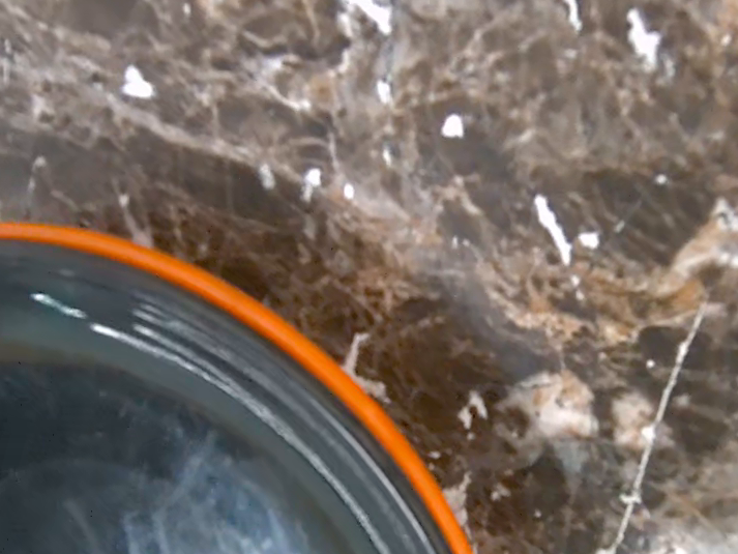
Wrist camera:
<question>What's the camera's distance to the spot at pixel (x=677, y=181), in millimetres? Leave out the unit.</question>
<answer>99</answer>
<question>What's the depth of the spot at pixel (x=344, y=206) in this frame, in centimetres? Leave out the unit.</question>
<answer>11.6</answer>
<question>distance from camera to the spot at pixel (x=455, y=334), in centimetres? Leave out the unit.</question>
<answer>11.3</answer>
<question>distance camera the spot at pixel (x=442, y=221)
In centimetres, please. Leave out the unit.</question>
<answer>11.1</answer>
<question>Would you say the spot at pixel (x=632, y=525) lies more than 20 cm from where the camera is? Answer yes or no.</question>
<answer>no</answer>
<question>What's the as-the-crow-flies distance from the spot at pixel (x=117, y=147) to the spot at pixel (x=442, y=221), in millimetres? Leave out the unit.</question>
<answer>55</answer>
